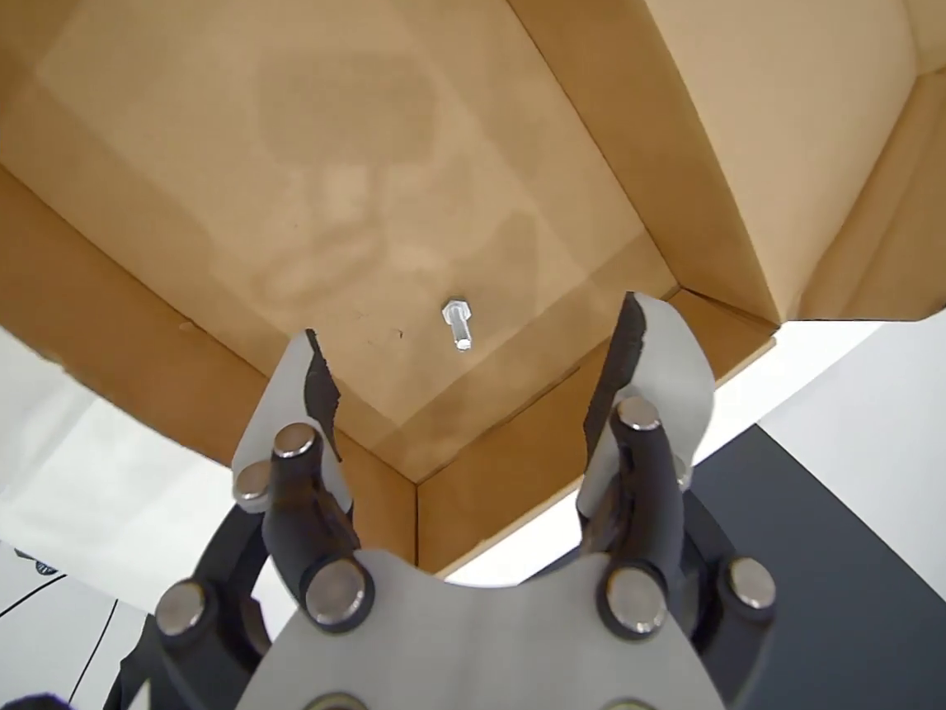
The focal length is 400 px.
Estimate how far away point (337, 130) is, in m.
0.17
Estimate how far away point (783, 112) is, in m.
0.14
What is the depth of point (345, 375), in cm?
21.4
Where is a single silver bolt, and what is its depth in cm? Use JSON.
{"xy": [458, 324], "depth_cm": 19.9}
